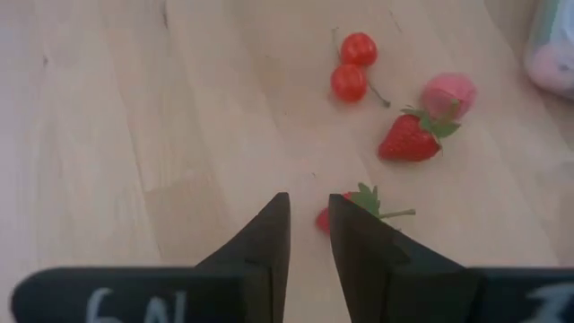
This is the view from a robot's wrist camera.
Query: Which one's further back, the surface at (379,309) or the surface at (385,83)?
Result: The surface at (385,83).
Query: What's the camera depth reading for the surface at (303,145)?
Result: 19.8 centimeters.
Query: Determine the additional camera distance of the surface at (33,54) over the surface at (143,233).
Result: 2.8 centimeters.
